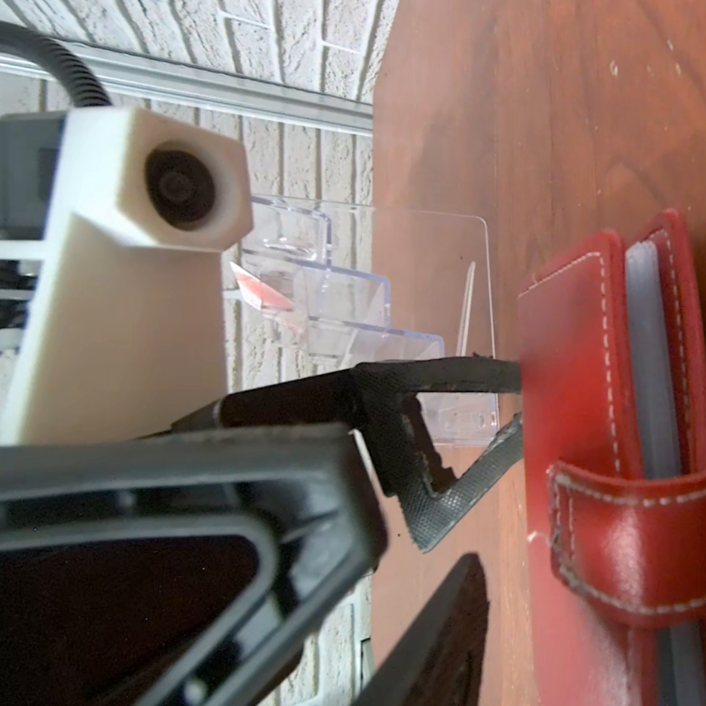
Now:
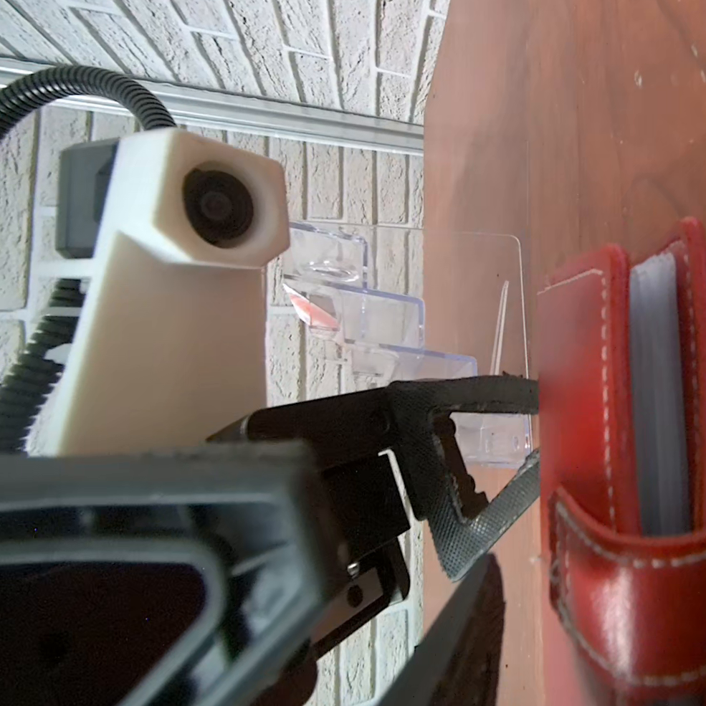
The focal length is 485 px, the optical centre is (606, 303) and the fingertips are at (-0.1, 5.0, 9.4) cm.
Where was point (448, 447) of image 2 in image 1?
[416, 426]
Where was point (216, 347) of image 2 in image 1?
[177, 332]
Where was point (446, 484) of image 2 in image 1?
[415, 461]
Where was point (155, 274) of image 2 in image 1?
[113, 257]
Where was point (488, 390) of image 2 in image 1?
[458, 371]
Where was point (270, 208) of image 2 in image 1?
[233, 190]
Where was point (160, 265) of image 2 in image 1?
[118, 248]
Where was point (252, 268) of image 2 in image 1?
[215, 251]
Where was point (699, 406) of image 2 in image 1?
[687, 370]
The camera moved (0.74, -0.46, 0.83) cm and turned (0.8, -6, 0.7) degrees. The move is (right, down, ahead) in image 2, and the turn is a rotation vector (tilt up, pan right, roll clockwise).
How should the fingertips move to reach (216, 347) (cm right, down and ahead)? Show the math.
In image 1: (177, 332)
Lens distortion: small
With the camera's turn undone = (177, 332) rotated by (-0.8, 6, -0.7) degrees = (260, 341)
Shift in x = 260 - 216 = 44 px
Pixels from centre = 260 - 606 = -346 px
Depth = (focal length * move right - pixels from centre * move ahead) / shift = (485 * 0.74 - (-346) * 0.83) / 44 = (358.9 - (-287.18)) / 44 = 646.08 / 44 = 14.7 cm
Right of the camera = (x - centre x) * depth / focal length = (216 - 606) * 14.7 / 485 = -11.8 cm
Down from the camera = (y - centre y) * depth / focal length = (347 - 303) * 14.7 / 485 = 1.3 cm
From the fingertips = (right, down, depth) - fingertips = (-11.8, 1.3, 14.7) - (-0.1, 5.0, 9.4) = (-11.7, -3.7, 5.3) cm
If I closed now, would that point be between the fingertips? no
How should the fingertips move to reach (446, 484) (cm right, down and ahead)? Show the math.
In image 1: (415, 461)
Lens distortion: small
With the camera's turn undone = (415, 461) rotated by (-0.8, 6, -0.7) degrees = (473, 465)
Shift in x = 473 - 446 = 27 px
Pixels from centre = 473 - 606 = -133 px
Depth = (focal length * move right - pixels from centre * move ahead) / shift = (485 * 0.74 - (-133) * 0.83) / 27 = (358.9 - (-110.39)) / 27 = 469.29 / 27 = 17.4 cm
Right of the camera ~ -5.7 cm
Down from the camera ~ 6.1 cm
From the fingertips = (right, down, depth) - fingertips = (-5.7, 6.1, 17.4) - (-0.1, 5.0, 9.4) = (-5.6, 1.1, 8.0) cm
If I closed now, would that point be between the fingertips? no
